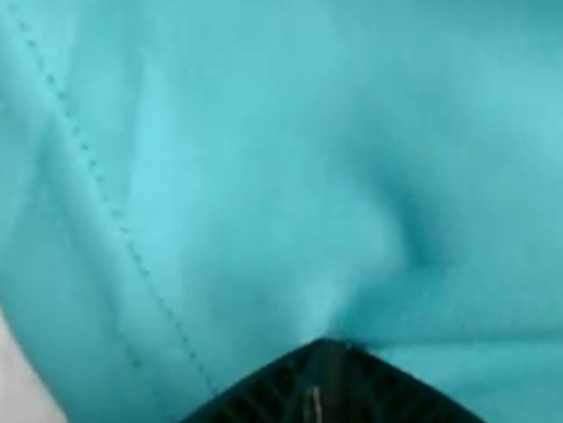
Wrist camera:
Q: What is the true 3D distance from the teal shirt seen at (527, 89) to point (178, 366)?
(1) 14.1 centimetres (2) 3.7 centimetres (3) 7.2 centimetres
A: 3
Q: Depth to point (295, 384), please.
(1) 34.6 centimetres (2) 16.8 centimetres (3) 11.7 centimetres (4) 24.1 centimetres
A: 3
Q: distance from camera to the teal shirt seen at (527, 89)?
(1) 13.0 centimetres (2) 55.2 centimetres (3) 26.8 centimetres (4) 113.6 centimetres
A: 1
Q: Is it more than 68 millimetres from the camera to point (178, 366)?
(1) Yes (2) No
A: 1
